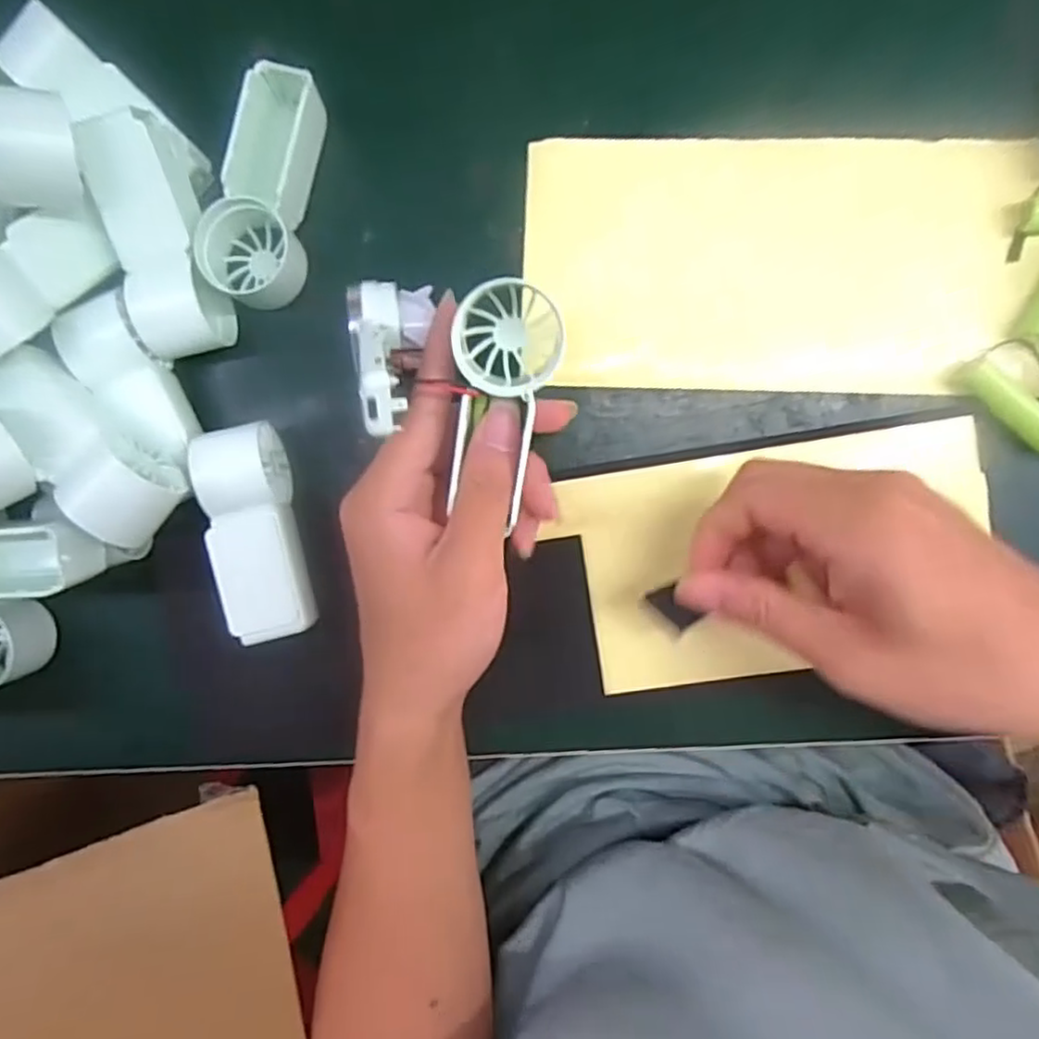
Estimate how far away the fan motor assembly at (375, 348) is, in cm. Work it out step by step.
Edges: (390, 282), (390, 435)
Actual size ≈ 6.1 cm
Apparent size = 435 − 282 = 153 px
Focal length ≈ 680 px
Depth = focal length × actual size ÷ apparent size = 680 × 6.1 ÷ 153 = 27.1 cm
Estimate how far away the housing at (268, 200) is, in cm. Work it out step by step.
Edges: (277, 64), (243, 304)
Actual size ≈ 10.8 cm
Apparent size = √((277 − 243)² + (304 − 64)²) = 242 px
Depth = focal length × actual size ÷ apparent size = 680 × 10.8 ÷ 242 = 30.3 cm
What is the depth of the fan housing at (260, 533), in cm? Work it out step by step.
Edges: (229, 428), (279, 638)
Actual size ≈ 9.7 cm
Apparent size = √((279 − 229)² + (638 − 428)²) = 216 px
Depth = focal length × actual size ÷ apparent size = 680 × 9.7 ÷ 216 = 30.5 cm
